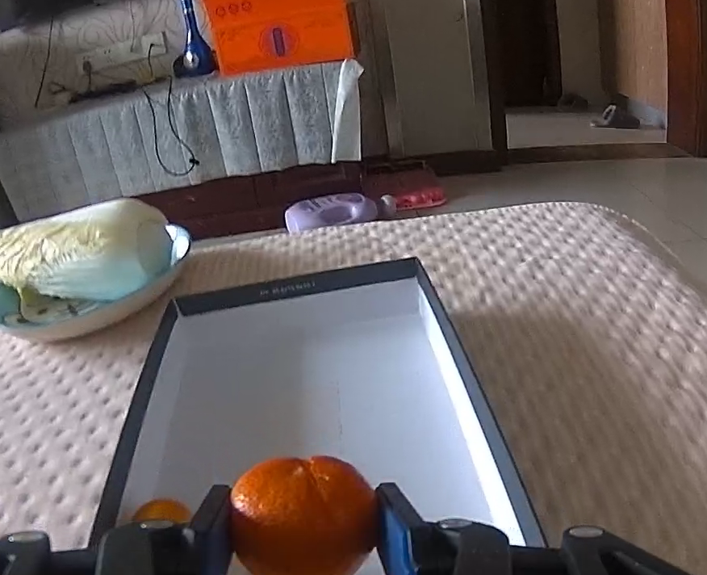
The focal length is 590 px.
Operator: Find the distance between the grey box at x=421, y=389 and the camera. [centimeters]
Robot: ~34.0 centimeters.
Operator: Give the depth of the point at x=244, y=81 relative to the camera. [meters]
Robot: ~1.649 meters.
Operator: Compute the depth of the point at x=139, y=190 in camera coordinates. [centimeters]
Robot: ~178.5 centimeters.
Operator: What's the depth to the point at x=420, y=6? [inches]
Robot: ~76.4 inches.
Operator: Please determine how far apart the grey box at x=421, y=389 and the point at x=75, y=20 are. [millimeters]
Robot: ~2144 millimeters.
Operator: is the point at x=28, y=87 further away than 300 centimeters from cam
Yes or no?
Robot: No.
